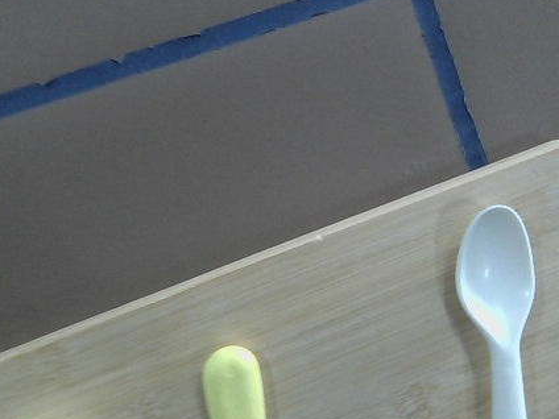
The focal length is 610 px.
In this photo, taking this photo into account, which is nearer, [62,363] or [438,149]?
[62,363]

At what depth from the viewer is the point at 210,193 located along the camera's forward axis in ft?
0.859

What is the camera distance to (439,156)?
0.890 feet

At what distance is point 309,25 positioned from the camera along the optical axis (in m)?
0.266

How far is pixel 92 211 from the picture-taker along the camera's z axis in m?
0.257

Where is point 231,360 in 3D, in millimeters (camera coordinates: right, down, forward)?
(-19, 59, 239)

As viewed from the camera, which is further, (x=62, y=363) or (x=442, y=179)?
(x=442, y=179)

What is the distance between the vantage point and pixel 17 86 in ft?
0.835

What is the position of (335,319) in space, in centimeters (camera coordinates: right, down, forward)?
(2.3, 4.5, 25.1)

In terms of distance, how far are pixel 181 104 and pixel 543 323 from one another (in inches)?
7.09

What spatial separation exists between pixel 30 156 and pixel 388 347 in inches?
6.60

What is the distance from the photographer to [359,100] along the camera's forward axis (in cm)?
26.8

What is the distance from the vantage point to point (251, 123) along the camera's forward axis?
0.264 metres

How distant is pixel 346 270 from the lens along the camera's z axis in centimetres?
25.2

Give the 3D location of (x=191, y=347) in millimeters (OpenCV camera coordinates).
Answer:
(-35, 55, 246)

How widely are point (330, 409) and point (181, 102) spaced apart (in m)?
0.142

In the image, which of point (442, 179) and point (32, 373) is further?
point (442, 179)

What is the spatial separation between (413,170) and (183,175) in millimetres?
100

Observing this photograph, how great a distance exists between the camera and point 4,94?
0.254 m

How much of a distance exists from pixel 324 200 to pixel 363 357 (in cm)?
6.8

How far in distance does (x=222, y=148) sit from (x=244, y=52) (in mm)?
43
